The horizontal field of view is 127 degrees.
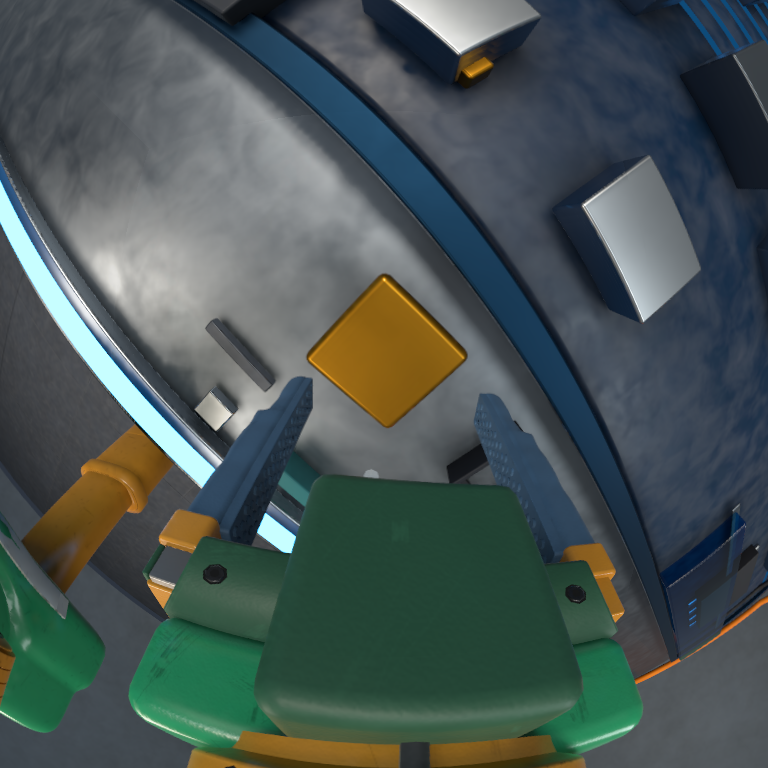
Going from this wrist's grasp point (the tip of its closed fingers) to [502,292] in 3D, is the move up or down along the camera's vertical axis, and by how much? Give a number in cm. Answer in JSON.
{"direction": "up", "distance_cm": 7.3}

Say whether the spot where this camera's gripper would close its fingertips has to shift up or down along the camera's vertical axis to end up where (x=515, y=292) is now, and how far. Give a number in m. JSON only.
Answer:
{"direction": "up", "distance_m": 0.073}

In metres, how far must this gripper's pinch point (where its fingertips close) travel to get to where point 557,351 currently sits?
0.154

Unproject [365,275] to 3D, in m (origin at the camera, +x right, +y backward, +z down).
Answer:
(-0.016, -0.291, -0.094)

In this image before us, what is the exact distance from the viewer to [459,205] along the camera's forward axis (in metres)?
0.209

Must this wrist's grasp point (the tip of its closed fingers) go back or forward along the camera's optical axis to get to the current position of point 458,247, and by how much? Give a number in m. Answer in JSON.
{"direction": "forward", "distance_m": 0.052}

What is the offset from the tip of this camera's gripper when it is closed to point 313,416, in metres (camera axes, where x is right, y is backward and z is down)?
(-0.077, -0.179, 0.025)

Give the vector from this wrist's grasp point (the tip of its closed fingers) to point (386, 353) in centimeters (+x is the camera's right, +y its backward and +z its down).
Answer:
(-0.4, -8.2, -3.0)

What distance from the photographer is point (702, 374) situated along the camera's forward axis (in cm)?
26.4

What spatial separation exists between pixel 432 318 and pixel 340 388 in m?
0.087

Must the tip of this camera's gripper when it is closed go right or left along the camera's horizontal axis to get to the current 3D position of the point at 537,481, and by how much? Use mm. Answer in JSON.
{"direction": "right", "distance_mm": 43}

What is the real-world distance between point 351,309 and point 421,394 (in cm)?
8.2

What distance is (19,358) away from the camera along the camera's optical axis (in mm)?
1311

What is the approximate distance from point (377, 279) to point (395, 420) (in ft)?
0.359

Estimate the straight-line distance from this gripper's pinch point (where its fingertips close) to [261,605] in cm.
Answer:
12.7

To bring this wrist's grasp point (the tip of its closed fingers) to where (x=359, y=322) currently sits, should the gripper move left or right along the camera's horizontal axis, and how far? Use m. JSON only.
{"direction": "left", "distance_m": 0.023}

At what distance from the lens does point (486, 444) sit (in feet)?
0.476

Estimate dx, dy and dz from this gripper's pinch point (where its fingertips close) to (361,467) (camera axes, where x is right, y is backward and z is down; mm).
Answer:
(-30, -202, 83)

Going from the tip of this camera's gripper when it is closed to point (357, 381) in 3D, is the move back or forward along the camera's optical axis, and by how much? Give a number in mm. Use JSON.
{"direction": "forward", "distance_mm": 91}

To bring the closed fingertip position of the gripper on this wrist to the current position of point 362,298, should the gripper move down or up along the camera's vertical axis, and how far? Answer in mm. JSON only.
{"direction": "up", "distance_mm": 67}
